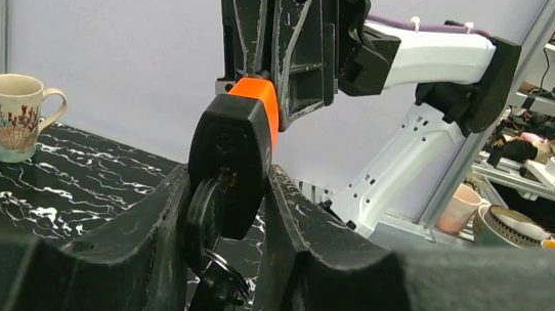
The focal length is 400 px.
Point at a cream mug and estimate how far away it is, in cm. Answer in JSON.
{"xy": [13, 96], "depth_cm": 64.5}
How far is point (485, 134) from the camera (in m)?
0.766
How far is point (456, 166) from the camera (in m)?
0.803
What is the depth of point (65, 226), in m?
0.609
